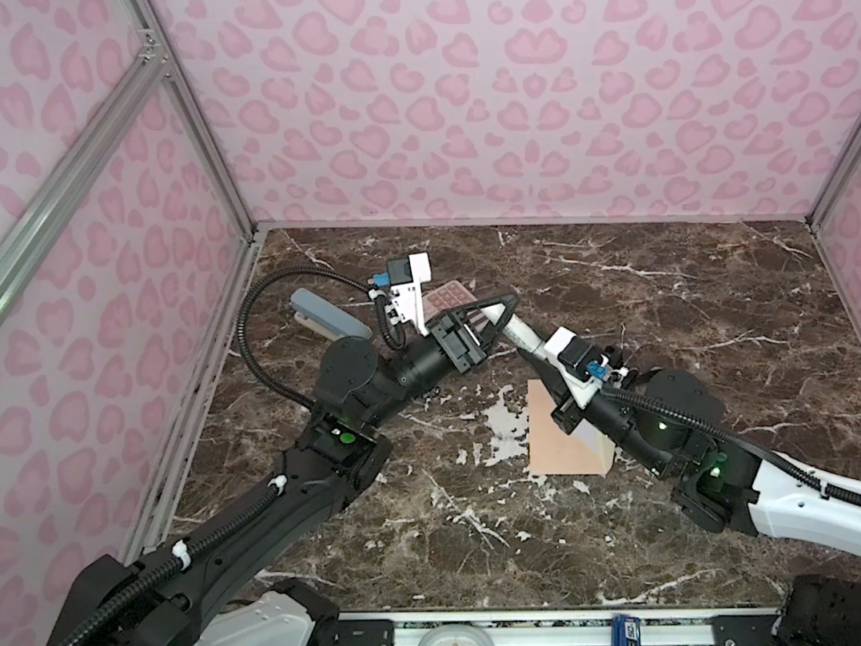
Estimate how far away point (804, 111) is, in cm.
107.6
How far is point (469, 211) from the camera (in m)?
1.25
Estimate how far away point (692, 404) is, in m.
0.54
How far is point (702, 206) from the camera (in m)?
1.25
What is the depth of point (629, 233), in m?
1.22
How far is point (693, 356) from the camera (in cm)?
102.9
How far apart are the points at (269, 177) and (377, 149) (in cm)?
23.8
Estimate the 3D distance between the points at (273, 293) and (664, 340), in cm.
72.4
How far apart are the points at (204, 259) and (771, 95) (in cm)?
108.1
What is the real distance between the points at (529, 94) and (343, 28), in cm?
32.7
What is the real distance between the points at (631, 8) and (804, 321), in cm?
62.3
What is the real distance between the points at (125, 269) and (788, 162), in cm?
118.0
